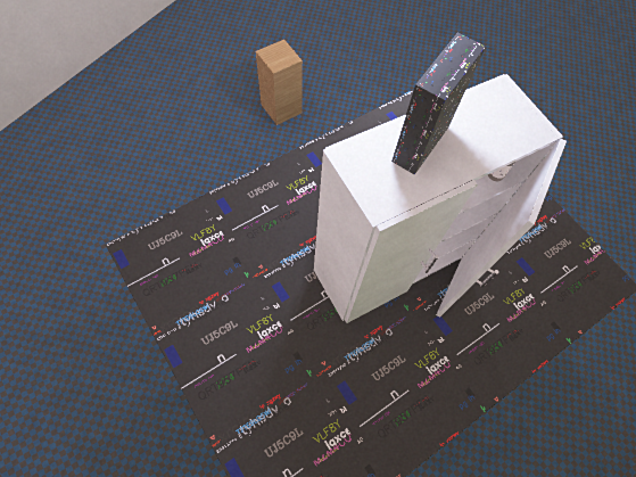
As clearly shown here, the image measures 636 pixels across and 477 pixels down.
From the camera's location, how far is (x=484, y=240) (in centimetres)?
133.0

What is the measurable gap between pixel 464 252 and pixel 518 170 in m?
0.47

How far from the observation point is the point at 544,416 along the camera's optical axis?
2.24 metres

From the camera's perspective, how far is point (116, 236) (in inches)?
101.72

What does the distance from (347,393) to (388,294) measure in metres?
0.34

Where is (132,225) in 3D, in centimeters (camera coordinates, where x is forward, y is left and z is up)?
(261.5, 105.7, 7.0)

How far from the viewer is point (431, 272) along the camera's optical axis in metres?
1.58

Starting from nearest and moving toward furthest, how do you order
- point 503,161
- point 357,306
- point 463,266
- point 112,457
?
point 503,161
point 357,306
point 463,266
point 112,457

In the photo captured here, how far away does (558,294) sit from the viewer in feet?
5.17

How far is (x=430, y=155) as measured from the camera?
3.194 feet

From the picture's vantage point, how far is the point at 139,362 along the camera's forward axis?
7.495 ft

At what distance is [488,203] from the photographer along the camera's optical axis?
1321mm

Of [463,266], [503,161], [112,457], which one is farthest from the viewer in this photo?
[112,457]

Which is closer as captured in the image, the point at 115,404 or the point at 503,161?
the point at 503,161

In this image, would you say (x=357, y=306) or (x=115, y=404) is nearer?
(x=357, y=306)

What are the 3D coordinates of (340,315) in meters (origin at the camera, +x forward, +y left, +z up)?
(1.499, -0.077, -0.258)

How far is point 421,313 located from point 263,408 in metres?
0.60

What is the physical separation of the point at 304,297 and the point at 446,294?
487mm

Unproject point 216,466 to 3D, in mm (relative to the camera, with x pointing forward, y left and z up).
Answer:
(2091, 470, -1060)

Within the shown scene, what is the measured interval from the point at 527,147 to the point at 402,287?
0.62m

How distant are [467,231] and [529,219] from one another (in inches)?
21.91

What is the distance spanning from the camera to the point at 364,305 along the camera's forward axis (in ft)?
4.61
